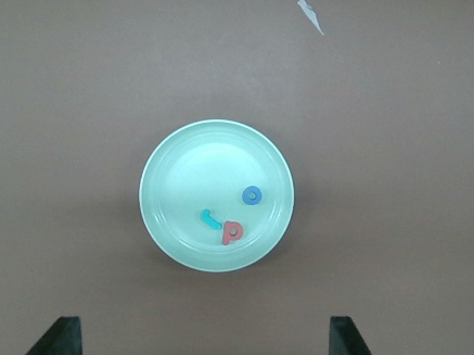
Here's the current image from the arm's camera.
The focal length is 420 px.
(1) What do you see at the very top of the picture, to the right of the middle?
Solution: It's a thin, pale, pointed scrap that looks like a bit of paper or tape, partly cut off by the edge of the picture.
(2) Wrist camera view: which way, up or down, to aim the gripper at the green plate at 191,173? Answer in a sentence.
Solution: I'd say up.
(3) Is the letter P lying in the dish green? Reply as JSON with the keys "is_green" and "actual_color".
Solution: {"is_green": false, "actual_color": "red"}
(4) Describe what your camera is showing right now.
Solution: I'm looking down at a round, pale green plate on a plain grey-brown surface, with a few small colourful pieces on it. A whitish scrap lies at the top edge of the view, and the two dark tips of my gripper show at the bottom.
